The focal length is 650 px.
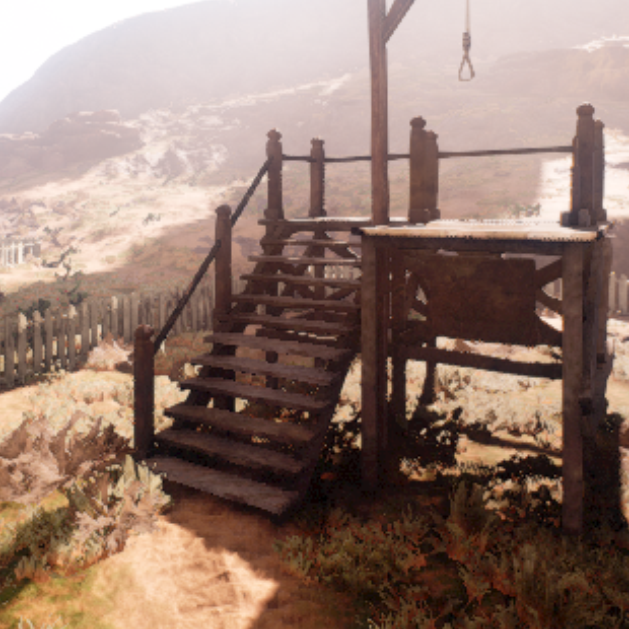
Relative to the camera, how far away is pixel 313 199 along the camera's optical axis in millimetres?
9539

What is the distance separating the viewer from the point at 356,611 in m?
4.66

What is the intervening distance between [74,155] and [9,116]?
1854cm

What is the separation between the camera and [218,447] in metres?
6.22

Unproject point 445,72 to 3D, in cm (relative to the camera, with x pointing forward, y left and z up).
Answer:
(5280, -1050, 1998)

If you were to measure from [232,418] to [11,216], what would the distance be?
3562 cm

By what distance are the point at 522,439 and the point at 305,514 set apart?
337 cm

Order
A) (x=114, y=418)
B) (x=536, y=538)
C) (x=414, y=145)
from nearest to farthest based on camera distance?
(x=536, y=538)
(x=414, y=145)
(x=114, y=418)

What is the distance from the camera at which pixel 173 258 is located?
25326mm

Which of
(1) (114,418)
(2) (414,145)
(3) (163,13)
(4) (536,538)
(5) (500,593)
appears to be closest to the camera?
(5) (500,593)

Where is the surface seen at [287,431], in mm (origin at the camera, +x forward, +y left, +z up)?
(6113, 290, -1005)

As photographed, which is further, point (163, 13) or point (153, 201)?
point (163, 13)

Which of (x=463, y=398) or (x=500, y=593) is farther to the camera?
(x=463, y=398)

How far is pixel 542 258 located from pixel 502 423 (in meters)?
12.3

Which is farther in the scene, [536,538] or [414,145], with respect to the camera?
[414,145]

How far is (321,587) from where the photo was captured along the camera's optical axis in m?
4.89

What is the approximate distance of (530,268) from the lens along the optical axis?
668cm

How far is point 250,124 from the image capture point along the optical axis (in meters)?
49.6

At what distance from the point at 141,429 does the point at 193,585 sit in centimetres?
192

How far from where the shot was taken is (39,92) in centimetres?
6149

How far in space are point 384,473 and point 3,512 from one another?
358cm

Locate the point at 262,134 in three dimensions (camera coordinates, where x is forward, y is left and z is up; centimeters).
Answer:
(4786, 400, 1374)

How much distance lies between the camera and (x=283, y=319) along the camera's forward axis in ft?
23.5
